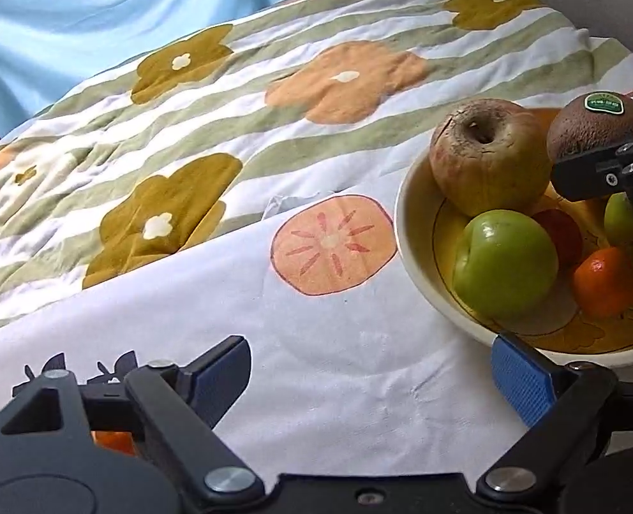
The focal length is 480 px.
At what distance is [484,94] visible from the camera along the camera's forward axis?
685 mm

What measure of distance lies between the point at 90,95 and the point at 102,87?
3.8 centimetres

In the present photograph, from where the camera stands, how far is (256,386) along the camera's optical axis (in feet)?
0.84

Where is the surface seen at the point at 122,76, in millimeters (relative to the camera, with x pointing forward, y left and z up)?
(1084, 508, 451)

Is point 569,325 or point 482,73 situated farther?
point 482,73

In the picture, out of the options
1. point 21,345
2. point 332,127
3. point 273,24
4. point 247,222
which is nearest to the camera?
point 21,345

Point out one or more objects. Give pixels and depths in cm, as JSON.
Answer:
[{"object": "cloth", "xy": [353, 355], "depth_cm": 25.2}, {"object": "bowl", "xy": [417, 266], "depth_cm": 23.6}]

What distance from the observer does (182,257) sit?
1.115ft

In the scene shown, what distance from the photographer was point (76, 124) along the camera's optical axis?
1.01 meters

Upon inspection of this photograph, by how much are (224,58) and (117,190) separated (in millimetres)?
408

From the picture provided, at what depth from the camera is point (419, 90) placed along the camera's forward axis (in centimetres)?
73.6

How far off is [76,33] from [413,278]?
4.935 ft

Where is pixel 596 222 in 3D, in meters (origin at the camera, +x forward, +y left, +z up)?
(0.250, -0.167, 0.019)

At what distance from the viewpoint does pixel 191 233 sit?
2.157 ft

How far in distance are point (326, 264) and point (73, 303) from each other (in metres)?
0.20

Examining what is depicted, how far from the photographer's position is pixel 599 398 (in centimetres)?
8.0

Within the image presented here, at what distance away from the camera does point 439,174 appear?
0.848 ft
